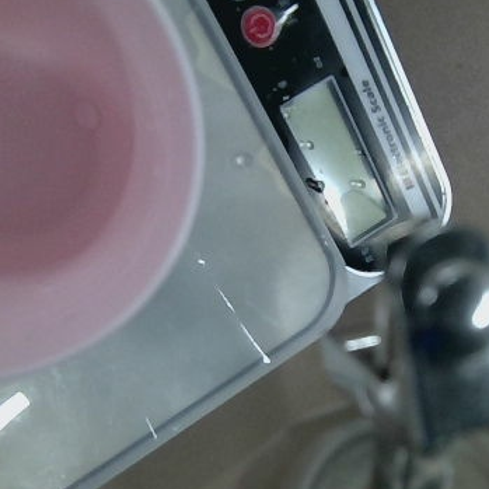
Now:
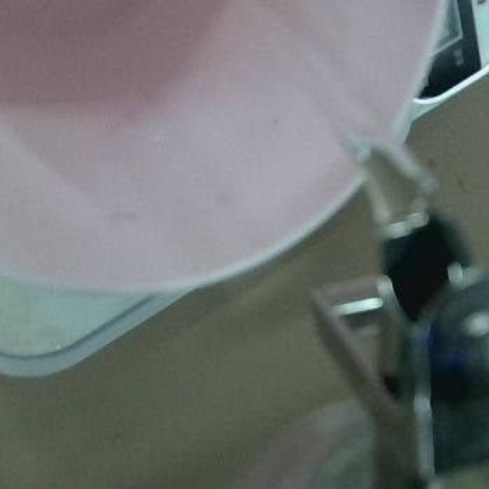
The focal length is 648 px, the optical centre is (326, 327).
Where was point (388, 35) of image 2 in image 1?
[177, 175]
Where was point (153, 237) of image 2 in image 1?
out of view
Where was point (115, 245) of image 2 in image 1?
out of view
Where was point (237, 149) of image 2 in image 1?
[95, 285]
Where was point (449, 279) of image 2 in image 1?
moved
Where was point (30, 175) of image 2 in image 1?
out of view
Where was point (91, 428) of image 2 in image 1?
out of view
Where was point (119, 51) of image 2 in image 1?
[59, 239]
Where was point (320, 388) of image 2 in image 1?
out of view
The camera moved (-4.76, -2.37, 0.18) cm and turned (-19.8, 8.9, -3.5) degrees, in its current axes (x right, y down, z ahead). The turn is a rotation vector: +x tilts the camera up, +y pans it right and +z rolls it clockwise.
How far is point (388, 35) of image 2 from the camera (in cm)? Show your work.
Match in image 1: (177, 175)
Lens distortion: small
Without the rotation = (177, 175) rotated by (19.8, -8.9, 3.5) degrees = (49, -127)
Disparity in x = 49 − 388 = -339 px
Pixels from centre = 49 − 326 = -277 px
Depth = (focal length × move right − pixels from centre × move ahead) ÷ disparity = (648 × (-4.76) − (-277) × 0.18) ÷ (-339) = (-3084.48 − (-49.86)) ÷ (-339) = -3034.62 ÷ (-339) = 9.0 cm
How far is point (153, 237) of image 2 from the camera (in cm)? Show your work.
Match in image 1: out of view, so can't triangulate
Depth by eye ≈ 9.4 cm
